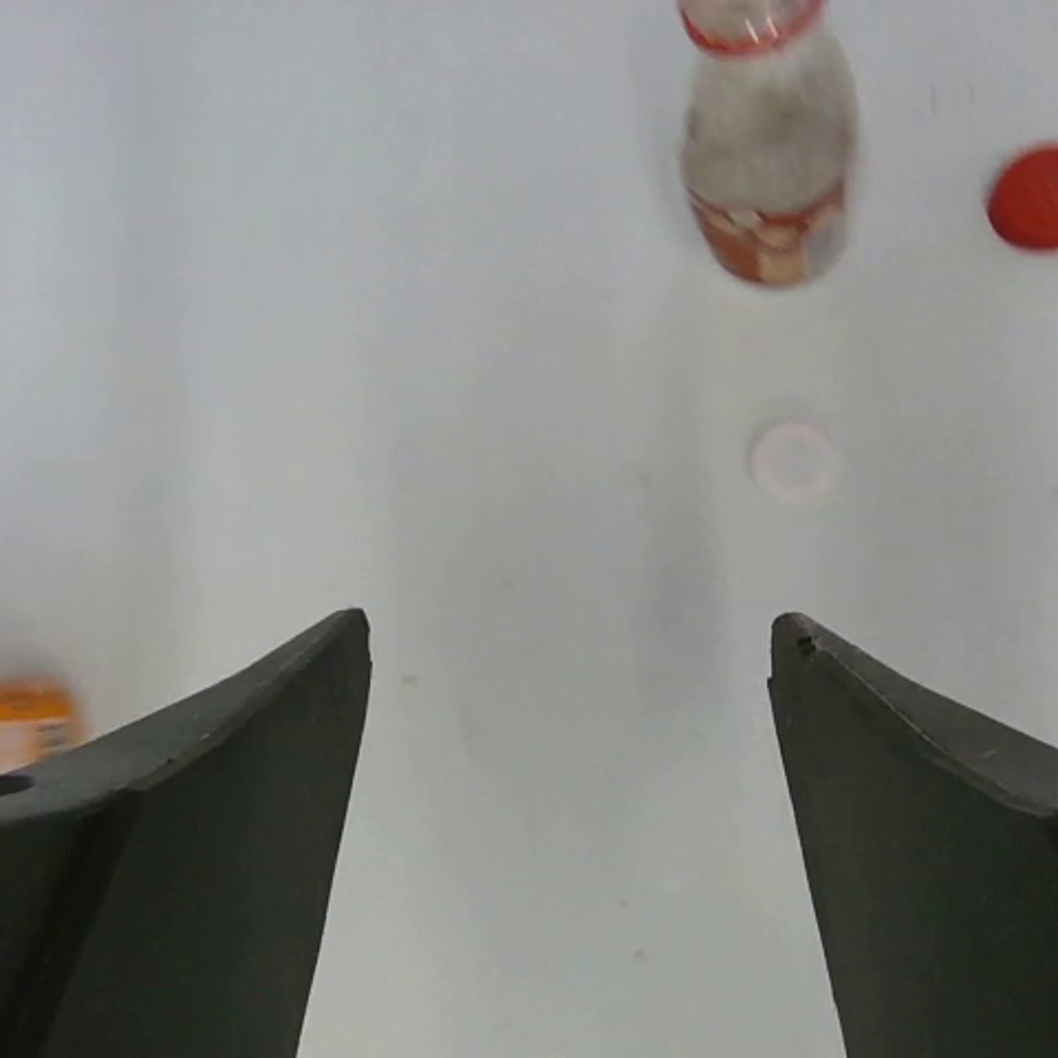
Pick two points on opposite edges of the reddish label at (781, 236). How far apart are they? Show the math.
Actual span ≈ 5.0 cm
Edges: (711, 242), (843, 232)
Span in the image = √((843 − 711)² + (242 − 232)²) = 132 px
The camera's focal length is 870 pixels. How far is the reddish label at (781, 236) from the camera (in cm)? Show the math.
Distance from the camera = focal length × actual span / span in the image = 870 × 5.0 / 132 = 33.0 cm
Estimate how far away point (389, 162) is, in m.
0.41
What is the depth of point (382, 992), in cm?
35.5
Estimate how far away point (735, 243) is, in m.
0.32
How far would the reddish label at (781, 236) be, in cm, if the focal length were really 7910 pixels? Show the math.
Distance from the camera = focal length × actual span / span in the image = 7910 × 5.0 / 132 = 299.6 cm
